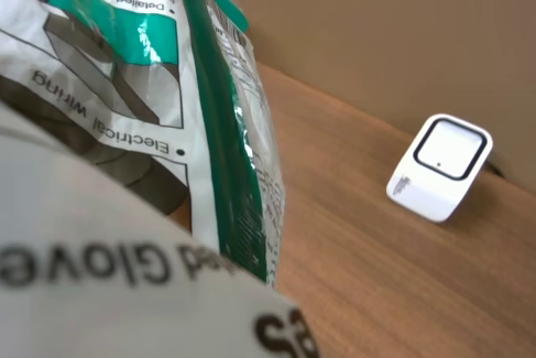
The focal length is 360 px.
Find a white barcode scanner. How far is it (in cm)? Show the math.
Location: (447, 153)
Edge pixels: (413, 211), (466, 122)
Apparent size = √((466 - 413)² + (211 - 122)²) = 104 px
Physical size ≈ 14.0 cm
Depth = focal length · physical size / apparent size = 360 · 14.0 / 104 = 48.5 cm
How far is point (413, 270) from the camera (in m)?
0.447
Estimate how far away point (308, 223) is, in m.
0.489
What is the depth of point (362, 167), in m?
0.554
